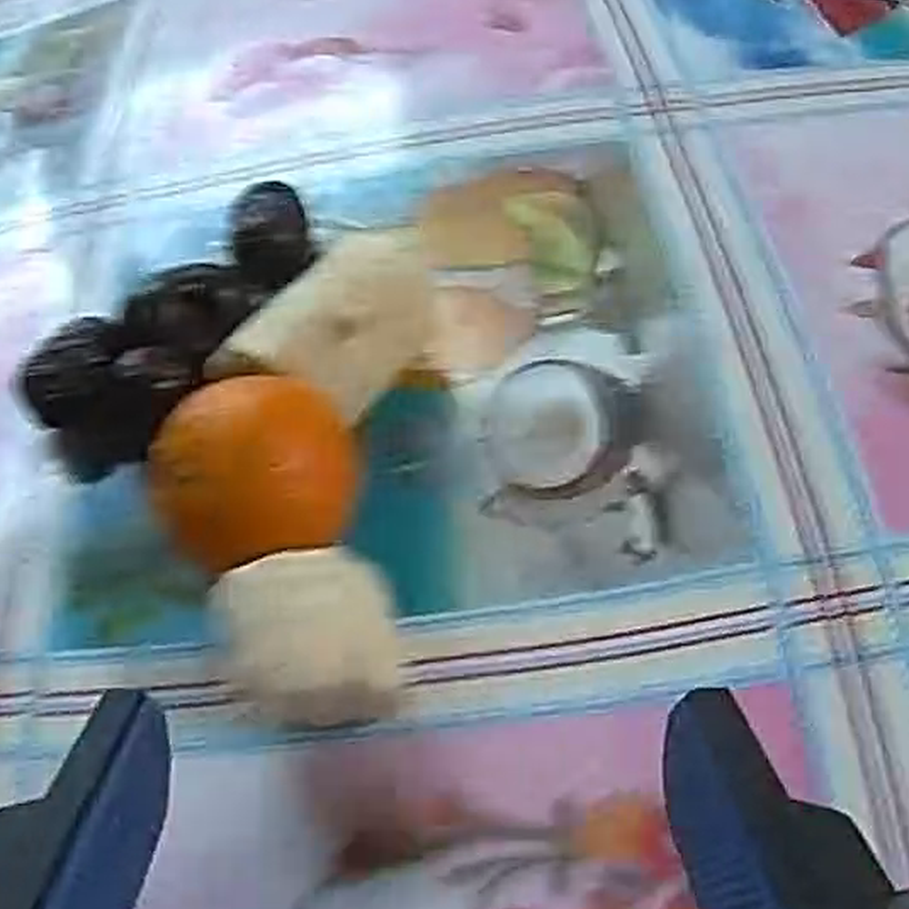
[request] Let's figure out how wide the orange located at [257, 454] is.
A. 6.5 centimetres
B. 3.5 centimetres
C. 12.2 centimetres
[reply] B.
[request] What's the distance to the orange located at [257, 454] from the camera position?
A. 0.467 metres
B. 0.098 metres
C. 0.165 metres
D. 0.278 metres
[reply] C.
